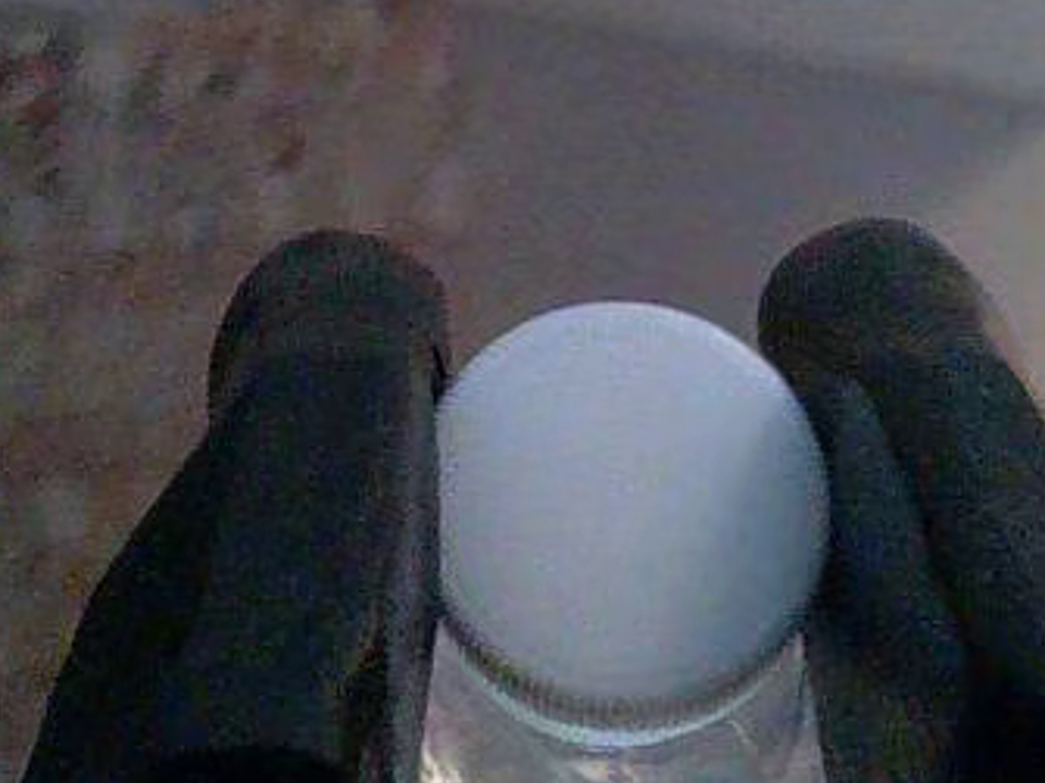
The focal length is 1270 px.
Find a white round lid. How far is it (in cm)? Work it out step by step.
Pixel: (628, 457)
Endpoints: (631, 304), (631, 715)
Size in pixels = 715 - 304 = 411 px
True size ~ 2.7 cm
Depth = focal length * true size / size in pixels = 1270 * 2.7 / 411 = 8.3 cm
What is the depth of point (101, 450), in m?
0.714
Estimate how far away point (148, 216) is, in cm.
72.2
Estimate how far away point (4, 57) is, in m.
0.749
